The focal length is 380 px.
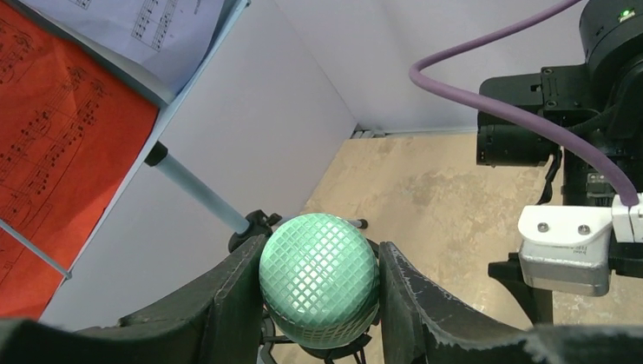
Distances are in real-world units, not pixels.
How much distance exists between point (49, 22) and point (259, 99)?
535 millimetres

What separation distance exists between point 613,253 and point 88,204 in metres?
0.33

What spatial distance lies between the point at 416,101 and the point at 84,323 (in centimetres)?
74.9

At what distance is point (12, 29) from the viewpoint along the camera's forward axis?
25.8 cm

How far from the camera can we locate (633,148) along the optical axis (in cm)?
23.4

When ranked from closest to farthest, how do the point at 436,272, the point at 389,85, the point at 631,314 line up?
the point at 631,314, the point at 436,272, the point at 389,85

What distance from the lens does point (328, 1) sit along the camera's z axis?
74.3cm

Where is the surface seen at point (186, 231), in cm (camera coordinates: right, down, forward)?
(-24.9, 9.2, 71.0)

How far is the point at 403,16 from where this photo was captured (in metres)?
0.68

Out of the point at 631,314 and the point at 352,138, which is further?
the point at 352,138

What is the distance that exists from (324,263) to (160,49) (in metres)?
0.27

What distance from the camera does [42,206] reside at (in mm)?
261

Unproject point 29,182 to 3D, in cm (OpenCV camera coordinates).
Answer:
(-19.4, 0.1, 25.8)

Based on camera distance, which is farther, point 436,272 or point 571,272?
point 436,272

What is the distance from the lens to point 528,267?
0.663ft

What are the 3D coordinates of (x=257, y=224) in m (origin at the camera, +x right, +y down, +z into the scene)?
(-0.075, 0.050, 0.447)

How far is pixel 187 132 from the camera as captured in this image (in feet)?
2.30

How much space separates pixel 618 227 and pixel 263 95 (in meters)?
0.72

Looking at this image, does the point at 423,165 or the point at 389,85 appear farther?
the point at 389,85

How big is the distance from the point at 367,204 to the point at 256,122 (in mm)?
291

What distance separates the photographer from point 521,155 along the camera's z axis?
0.27 metres

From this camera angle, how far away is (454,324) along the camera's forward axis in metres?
0.07

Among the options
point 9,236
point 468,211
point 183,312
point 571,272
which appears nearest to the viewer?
point 183,312
